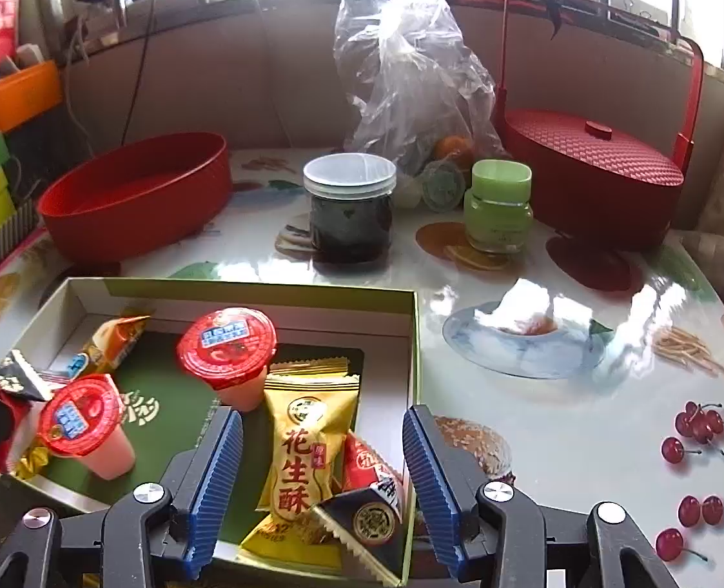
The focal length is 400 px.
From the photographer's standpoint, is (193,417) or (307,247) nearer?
(193,417)

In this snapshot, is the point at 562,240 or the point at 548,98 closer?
the point at 562,240

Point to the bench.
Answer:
(611,422)

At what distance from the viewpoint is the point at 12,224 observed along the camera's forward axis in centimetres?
35.2

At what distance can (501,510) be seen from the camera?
2.76 inches

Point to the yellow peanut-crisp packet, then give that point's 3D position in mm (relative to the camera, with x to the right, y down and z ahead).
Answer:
(305,454), at (-20, 58, 134)

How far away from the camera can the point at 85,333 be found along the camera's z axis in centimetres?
23.3

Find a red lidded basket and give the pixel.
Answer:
[598, 171]

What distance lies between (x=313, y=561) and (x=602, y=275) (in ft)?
0.966

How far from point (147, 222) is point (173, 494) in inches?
11.22

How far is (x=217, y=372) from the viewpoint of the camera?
0.161m

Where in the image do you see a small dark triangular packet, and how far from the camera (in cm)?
(366, 516), 11.3 cm

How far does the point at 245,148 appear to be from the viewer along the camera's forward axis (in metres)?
0.514

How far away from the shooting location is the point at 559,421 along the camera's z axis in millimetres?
186

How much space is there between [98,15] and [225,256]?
0.523 meters

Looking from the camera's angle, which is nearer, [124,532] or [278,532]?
[124,532]

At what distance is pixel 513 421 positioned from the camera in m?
0.188

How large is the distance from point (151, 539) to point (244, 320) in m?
0.131

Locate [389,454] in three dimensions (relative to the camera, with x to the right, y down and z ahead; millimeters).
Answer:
(14, 74, 175)

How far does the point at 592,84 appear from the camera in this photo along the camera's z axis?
1.395ft

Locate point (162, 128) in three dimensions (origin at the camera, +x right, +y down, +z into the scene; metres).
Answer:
(-0.293, -0.256, 0.509)
